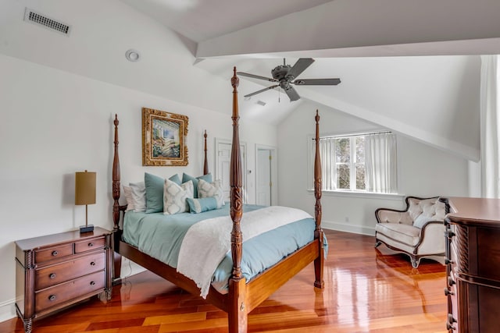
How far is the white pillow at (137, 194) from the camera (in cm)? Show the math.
Edges: (137, 182), (140, 211)
Physical size ≈ 37.3 cm
Size in the image = √((140 − 137)² + (211 − 182)²) = 29 px
Focal length ≈ 230 px
Depth = focal length × physical size / size in the image = 230 × 37.3 / 29 = 295.8 cm
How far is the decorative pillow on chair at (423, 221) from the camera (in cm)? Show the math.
Edges: (417, 227), (433, 216)
Physical size ≈ 31.7 cm
Size in the image = √((433 − 417)² + (227 − 216)²) = 19 px
Depth = focal length × physical size / size in the image = 230 × 31.7 / 19 = 383.7 cm
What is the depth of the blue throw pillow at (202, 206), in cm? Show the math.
Edges: (188, 205), (217, 204)
Physical size ≈ 37.1 cm
Size in the image = √((217 − 188)² + (205 − 204)²) = 29 px
Depth = focal length × physical size / size in the image = 230 × 37.1 / 29 = 294.2 cm
